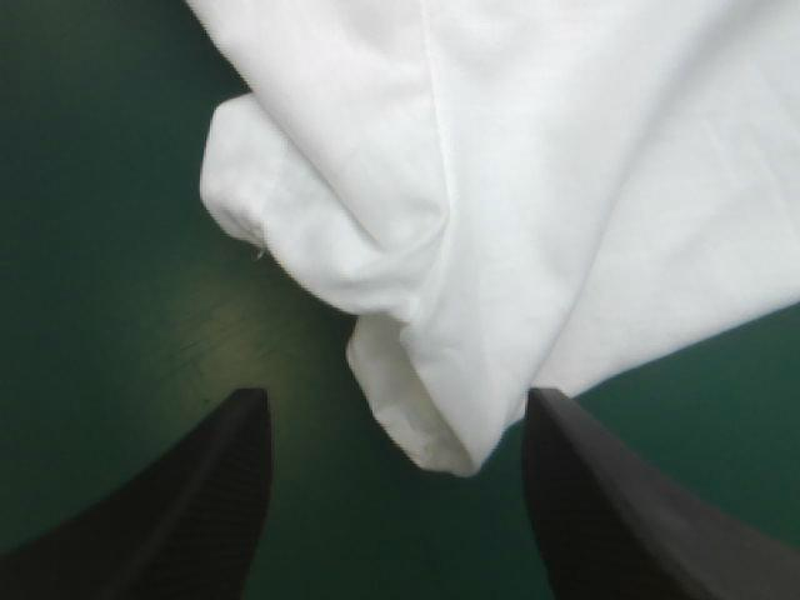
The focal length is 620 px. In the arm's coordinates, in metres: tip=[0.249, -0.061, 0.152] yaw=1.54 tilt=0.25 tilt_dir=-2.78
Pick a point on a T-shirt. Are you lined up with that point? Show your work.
T-shirt: pixel (425, 426)
Spot straight below the gripper: (414, 377)
Error right in the picture ≈ 0.002 m
Error up in the picture ≈ -0.021 m
Picture right, in the arm's axes = (cos(yaw), sin(yaw)) = (cos(1.54), sin(1.54)) = (0.031, 1.000)
Picture up, in the arm's axes = (-sin(yaw), cos(yaw)) = (-1.000, 0.031)
Move = error right × picture right + error up × picture up = 0.002 × (0.031, 1.000) + (-0.021) × (-1.000, 0.031) = (0.021, 0.001) m
Goal = tip + move = (0.249, -0.061) + (0.021, 0.001) = (0.270, -0.060) m
Length of the move = √(0.021² + 0.001²) = 0.021 m
Lined up (within 0.02 m)? 0.021 ≥ 0.02, so no
